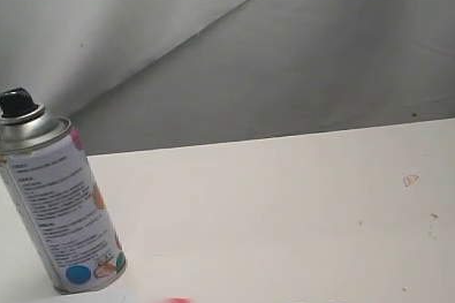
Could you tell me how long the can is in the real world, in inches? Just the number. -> 6.5
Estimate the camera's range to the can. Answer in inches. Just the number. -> 16.5
